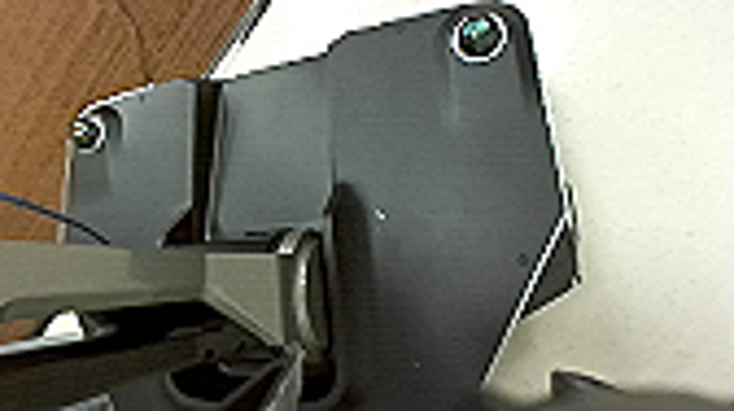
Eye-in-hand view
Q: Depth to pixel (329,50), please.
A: 0.470 m
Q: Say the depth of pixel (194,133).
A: 0.520 m
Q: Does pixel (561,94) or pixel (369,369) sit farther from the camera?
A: pixel (561,94)
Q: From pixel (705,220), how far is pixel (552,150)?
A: 0.392 m
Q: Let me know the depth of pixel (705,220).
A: 0.586 m
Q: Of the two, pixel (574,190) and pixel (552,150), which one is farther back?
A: pixel (574,190)
